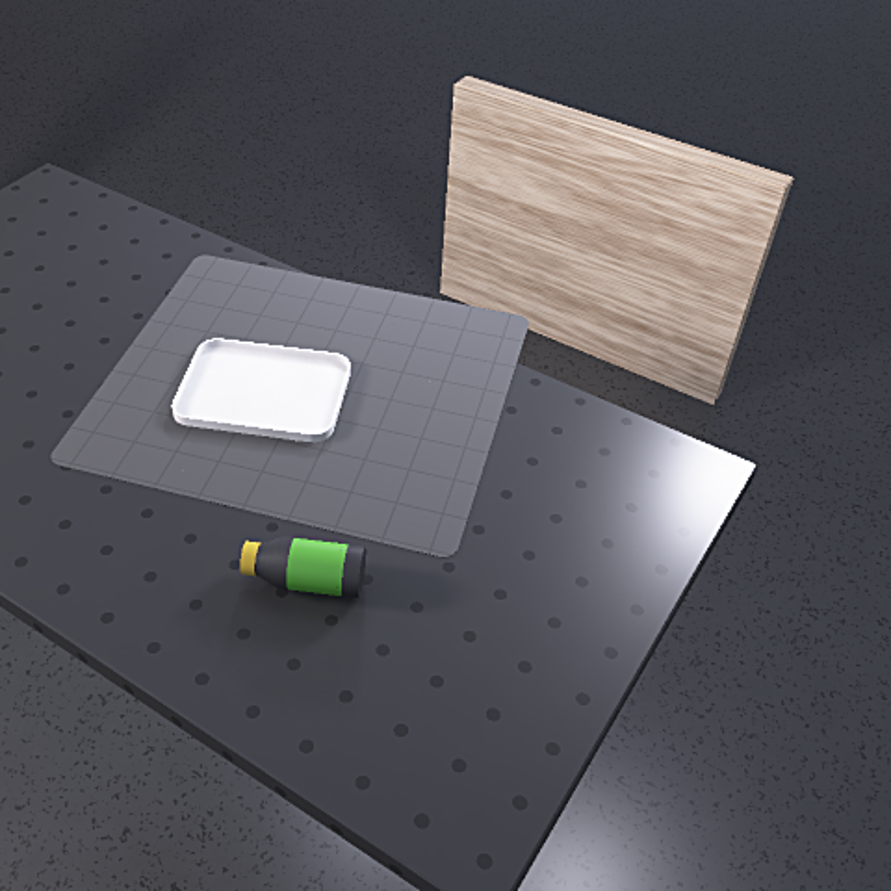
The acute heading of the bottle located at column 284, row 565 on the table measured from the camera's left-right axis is 6 degrees.
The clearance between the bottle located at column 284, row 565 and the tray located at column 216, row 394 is 15.3 cm.
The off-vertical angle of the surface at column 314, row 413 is 90 degrees.
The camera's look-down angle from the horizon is 45 degrees.
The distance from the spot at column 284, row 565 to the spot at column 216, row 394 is 27.8 cm.
